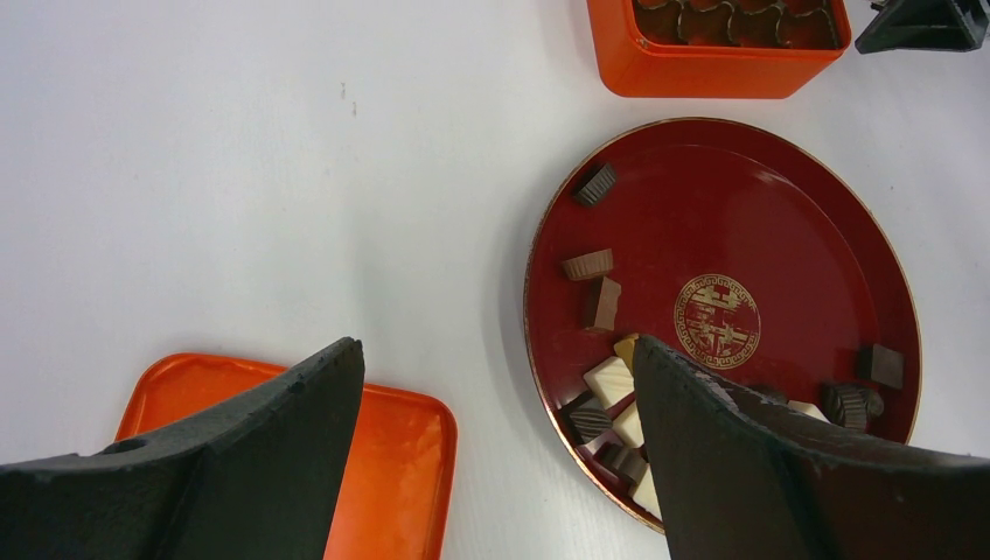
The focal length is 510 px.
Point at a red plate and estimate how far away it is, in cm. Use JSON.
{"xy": [726, 221], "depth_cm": 38.8}
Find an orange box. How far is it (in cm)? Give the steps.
Position in the image: (648, 69)
Opposite edges: (595, 49), (844, 49)
Apparent span = 844 - 595 = 249 px
Actual span: about 18.7 cm
Depth = focal length * actual span / apparent span = 510 * 18.7 / 249 = 38.3 cm
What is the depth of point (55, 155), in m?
0.308
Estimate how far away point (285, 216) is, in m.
0.327
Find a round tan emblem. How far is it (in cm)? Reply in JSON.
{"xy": [716, 315], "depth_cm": 36.7}
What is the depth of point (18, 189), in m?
0.300
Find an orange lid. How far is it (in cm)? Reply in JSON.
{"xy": [390, 516], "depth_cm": 29.7}
